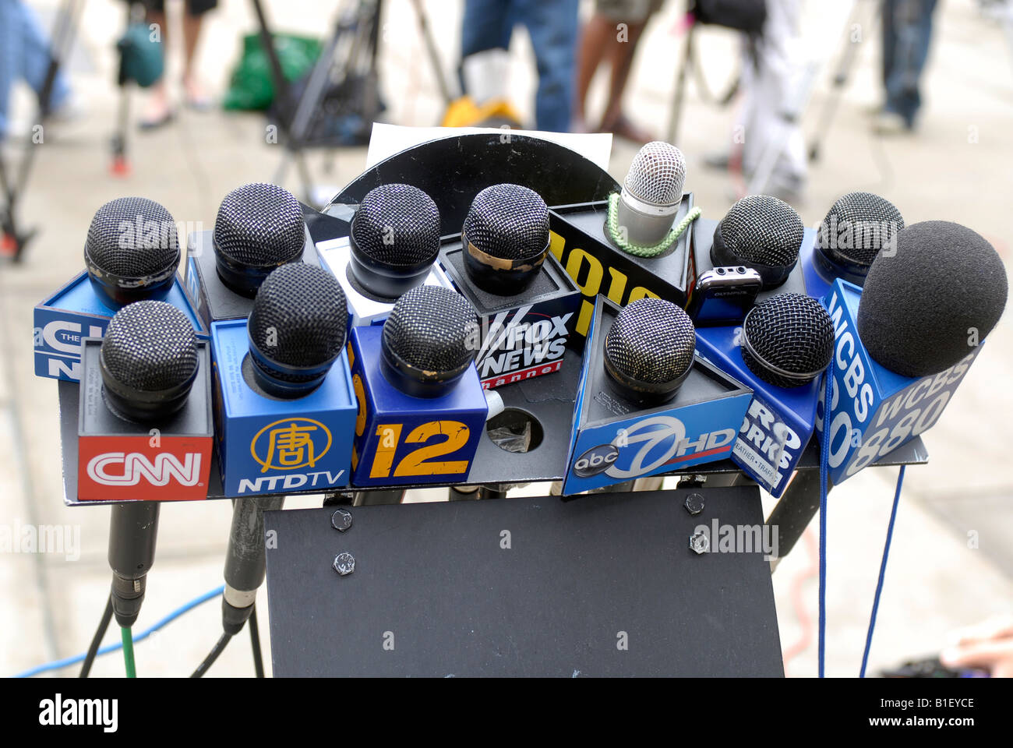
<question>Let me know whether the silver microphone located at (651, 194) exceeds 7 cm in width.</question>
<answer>no</answer>
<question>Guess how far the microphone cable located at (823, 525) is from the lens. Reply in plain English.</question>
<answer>From the viewpoint of this photo, the microphone cable located at (823, 525) is 84.0 cm away.</answer>
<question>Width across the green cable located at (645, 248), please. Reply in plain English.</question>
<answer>The true width of the green cable located at (645, 248) is 4.5 cm.</answer>
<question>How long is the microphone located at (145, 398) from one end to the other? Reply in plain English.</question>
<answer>The span of the microphone located at (145, 398) along its longest direction is 16.7 cm.</answer>
